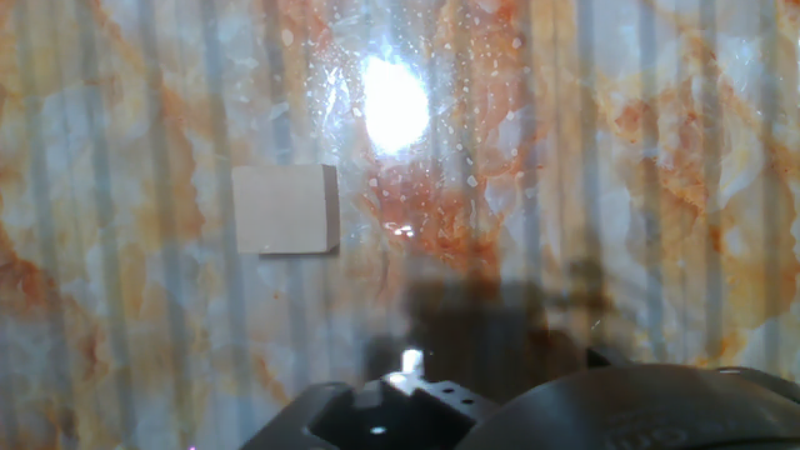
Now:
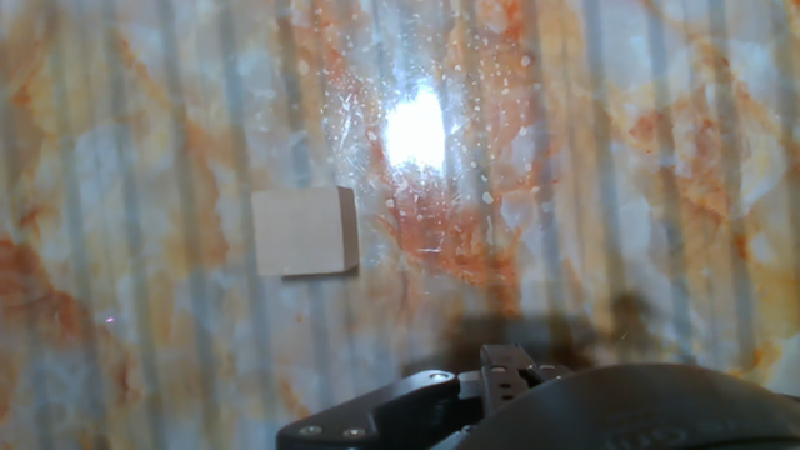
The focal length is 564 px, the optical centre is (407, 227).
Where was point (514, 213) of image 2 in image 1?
[497, 197]
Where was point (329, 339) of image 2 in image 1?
[306, 317]
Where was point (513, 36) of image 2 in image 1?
[505, 17]
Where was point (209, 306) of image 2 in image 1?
[182, 281]
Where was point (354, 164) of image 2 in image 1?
[338, 140]
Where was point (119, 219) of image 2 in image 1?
[88, 187]
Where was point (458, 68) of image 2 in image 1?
[447, 46]
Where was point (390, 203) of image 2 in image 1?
[373, 182]
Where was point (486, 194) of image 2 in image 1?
[471, 177]
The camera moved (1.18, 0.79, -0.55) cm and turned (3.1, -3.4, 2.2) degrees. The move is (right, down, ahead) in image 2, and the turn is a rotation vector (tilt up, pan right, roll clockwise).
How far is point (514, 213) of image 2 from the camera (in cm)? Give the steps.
In image 1: (497, 197)
Lens distortion: small
Without the rotation = (497, 197) rotated by (-3.1, 3.4, -2.2) degrees = (531, 223)
Parallax in x = 531 - 514 = 17 px
Pixels from centre = 531 - 407 = 124 px
Depth = (focal length × move right - pixels from centre × move ahead) / parallax = (564 × 1.18 - 124 × (-0.55)) / 17 = (665.52 - (-68.2)) / 17 = 733.72 / 17 = 43.2 cm
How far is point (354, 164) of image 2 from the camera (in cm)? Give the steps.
In image 1: (338, 140)
Lens distortion: small
Without the rotation = (338, 140) rotated by (-3.1, 3.4, -2.2) degrees = (369, 173)
Parallax in x = 369 - 354 = 15 px
Pixels from centre = 369 - 407 = -38 px
Depth = (focal length × move right - pixels from centre × move ahead) / parallax = (564 × 1.18 - (-38) × (-0.55)) / 15 = (665.52 - 20.9) / 15 = 644.62 / 15 = 43.0 cm
